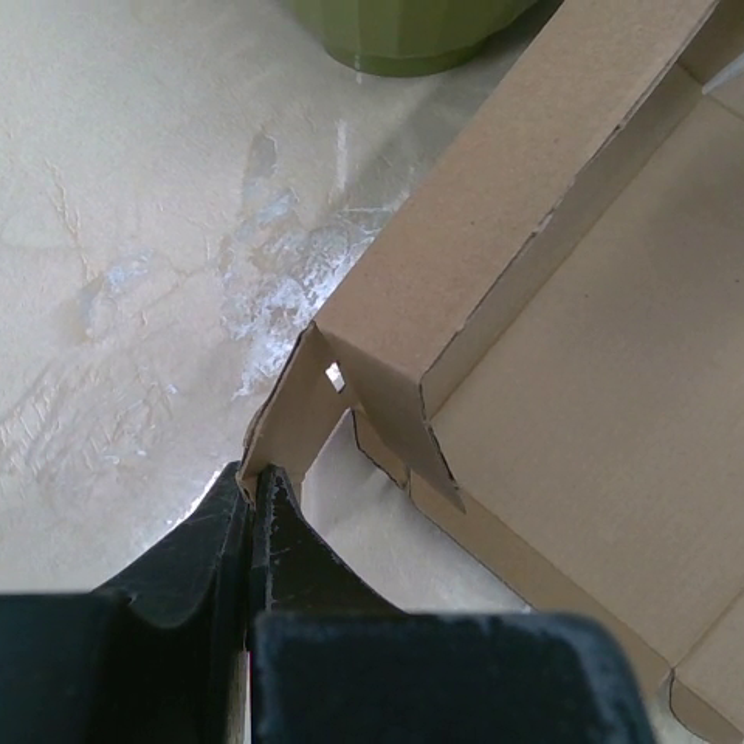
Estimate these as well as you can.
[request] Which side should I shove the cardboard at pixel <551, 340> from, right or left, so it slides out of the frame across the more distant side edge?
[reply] right
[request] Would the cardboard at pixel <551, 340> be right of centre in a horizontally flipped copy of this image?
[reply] no
